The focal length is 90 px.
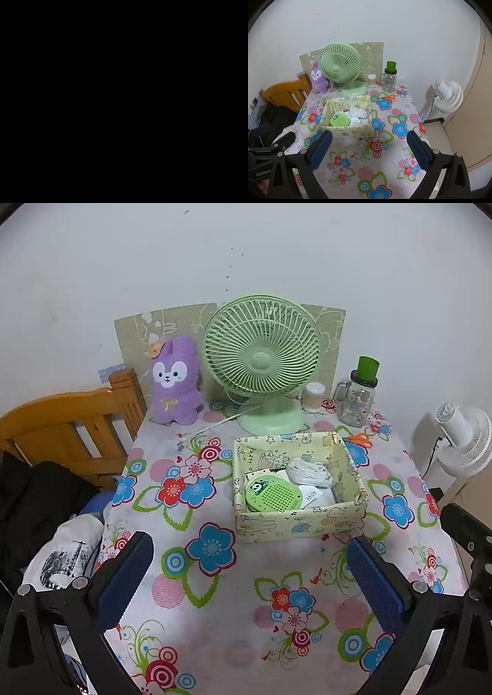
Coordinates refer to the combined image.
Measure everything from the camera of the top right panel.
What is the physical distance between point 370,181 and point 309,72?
2.502ft

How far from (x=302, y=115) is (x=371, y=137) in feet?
1.41

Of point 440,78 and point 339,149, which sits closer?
point 339,149

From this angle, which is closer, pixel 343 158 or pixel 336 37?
pixel 343 158

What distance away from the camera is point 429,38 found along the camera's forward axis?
16.83 inches

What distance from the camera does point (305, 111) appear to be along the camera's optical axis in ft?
1.60

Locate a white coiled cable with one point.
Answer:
[358,111]

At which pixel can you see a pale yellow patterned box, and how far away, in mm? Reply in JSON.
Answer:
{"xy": [347, 132], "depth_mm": 327}

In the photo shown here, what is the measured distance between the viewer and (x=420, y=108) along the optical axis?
923mm

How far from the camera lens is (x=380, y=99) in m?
0.54

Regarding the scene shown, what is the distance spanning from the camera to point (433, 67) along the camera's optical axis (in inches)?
23.08

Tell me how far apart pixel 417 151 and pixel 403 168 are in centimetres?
28.3

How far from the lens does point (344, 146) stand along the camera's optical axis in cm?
35.0

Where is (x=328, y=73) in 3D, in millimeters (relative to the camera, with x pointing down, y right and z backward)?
(-150, -195, -399)

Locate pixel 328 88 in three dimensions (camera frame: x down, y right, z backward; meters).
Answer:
(-0.118, -0.302, -0.639)

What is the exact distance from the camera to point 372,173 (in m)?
0.27

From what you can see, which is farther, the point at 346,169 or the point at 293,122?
the point at 293,122

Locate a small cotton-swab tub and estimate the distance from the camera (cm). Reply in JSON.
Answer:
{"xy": [372, 80], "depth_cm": 58.5}

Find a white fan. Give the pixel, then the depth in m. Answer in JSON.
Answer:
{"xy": [446, 96], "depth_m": 0.541}

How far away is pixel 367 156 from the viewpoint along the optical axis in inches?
12.65

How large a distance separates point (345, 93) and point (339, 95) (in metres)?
0.05
